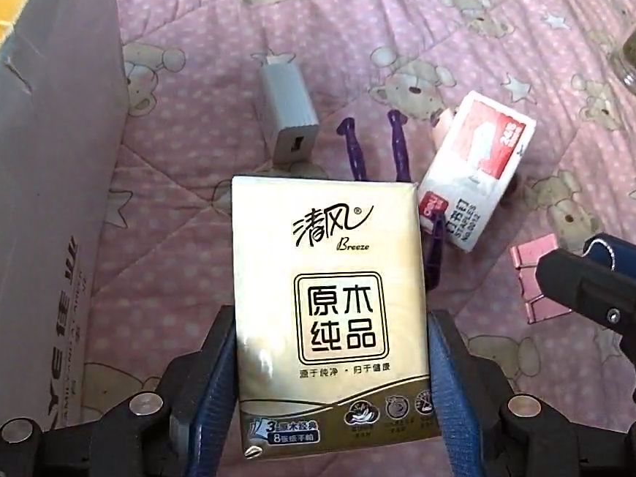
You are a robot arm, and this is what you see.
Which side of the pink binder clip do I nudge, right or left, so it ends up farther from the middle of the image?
Left
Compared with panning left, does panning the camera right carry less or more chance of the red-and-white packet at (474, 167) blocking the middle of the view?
More
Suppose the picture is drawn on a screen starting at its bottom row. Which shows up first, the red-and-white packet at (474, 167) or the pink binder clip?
The pink binder clip
